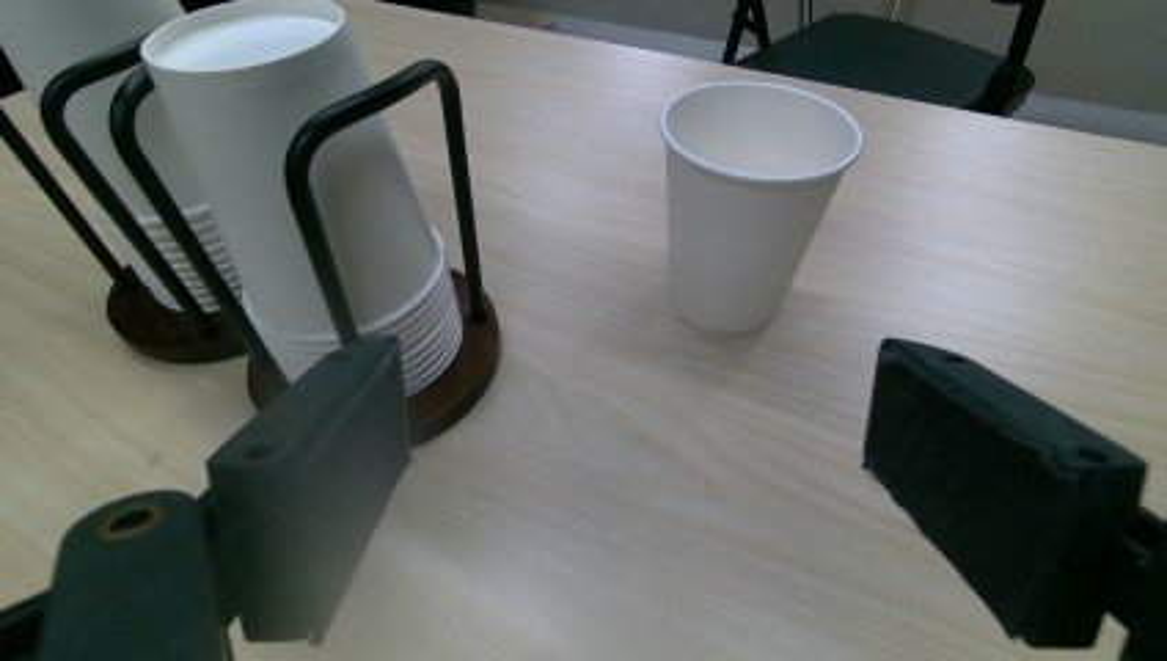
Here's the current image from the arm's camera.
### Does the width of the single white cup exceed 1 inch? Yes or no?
Yes

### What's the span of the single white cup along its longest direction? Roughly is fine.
4 inches

